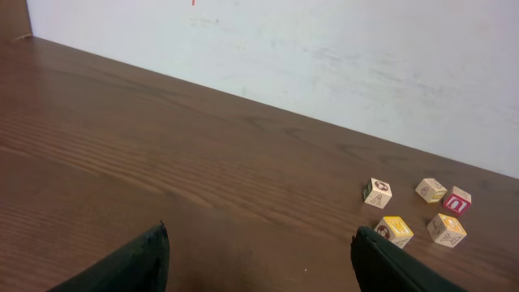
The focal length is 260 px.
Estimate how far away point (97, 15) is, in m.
0.556
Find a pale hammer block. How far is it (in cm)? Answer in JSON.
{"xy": [392, 228], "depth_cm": 32.4}
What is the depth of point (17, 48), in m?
0.522
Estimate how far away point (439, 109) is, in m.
0.574
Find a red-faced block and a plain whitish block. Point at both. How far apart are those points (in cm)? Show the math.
Red-faced block: pixel (456, 199), depth ≈ 43.9 cm
Plain whitish block: pixel (377, 189), depth ≈ 38.9 cm
Offset in the image plane ≈ 15.9 cm
Depth offset = 43.9 - 38.9 = 5.0 cm
Straight-line distance = √(offset in the image plane² + depth offset²) = √(15.9² + 5.0²) = 16.7 cm
